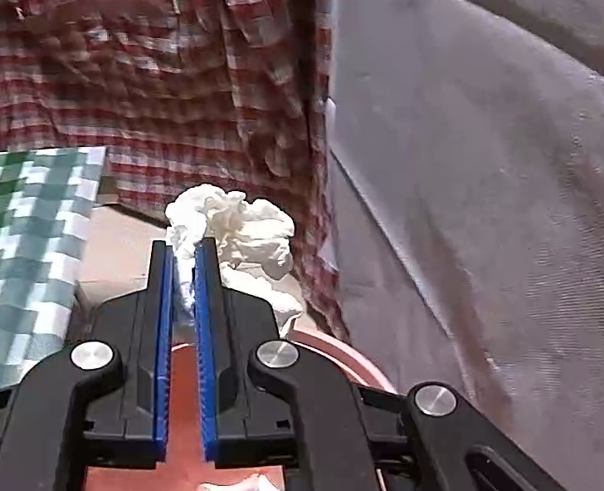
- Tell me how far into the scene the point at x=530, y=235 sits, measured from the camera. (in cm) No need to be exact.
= 21
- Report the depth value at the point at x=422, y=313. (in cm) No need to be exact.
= 34
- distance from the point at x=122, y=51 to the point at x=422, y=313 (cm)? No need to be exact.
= 57
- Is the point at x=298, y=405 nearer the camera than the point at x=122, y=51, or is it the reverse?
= point at x=298, y=405
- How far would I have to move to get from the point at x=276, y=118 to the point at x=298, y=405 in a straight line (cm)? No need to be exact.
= 52
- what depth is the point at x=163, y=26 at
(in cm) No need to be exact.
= 61
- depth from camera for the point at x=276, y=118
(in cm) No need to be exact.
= 57
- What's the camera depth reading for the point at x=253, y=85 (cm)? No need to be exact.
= 55
